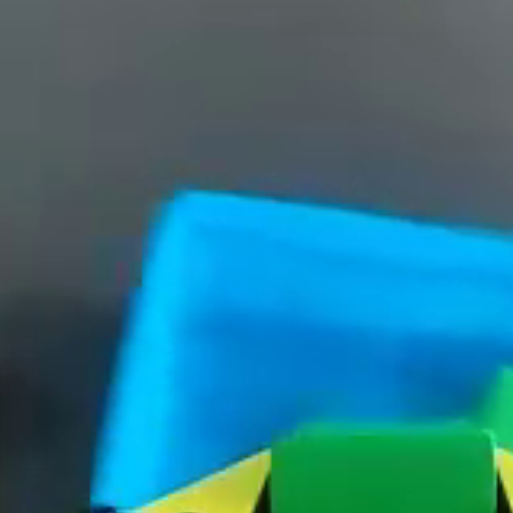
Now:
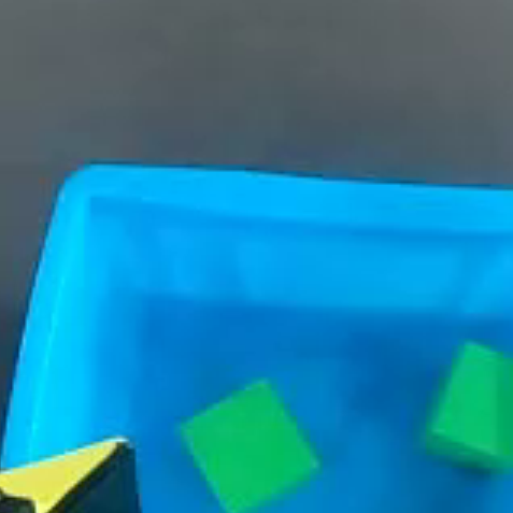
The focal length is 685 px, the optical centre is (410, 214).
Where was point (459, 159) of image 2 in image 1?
[497, 199]
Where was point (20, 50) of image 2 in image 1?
[82, 52]
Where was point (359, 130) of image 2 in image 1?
[408, 165]
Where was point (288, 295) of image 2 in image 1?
[345, 316]
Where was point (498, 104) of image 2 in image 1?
out of view
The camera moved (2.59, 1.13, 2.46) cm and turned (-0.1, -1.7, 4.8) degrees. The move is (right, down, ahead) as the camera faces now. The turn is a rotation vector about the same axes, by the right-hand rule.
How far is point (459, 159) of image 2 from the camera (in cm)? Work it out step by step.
In image 1: (497, 199)
Lens distortion: small
With the camera's turn undone = (497, 199) rotated by (0.1, 1.7, -4.8) degrees = (516, 190)
Disparity in x = 516 - 459 = 57 px
Pixels from centre = 516 - 410 = 106 px
Depth = (focal length * move right - pixels from centre * move ahead) / disparity = (685 * 2.59 - 106 * 2.46) / 57 = (1774.15 - 260.76) / 57 = 1513.39 / 57 = 26.6 cm
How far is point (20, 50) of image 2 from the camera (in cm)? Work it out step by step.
In image 1: (82, 52)
Lens distortion: too large to triangulate
Estimated depth ≈ 26.9 cm
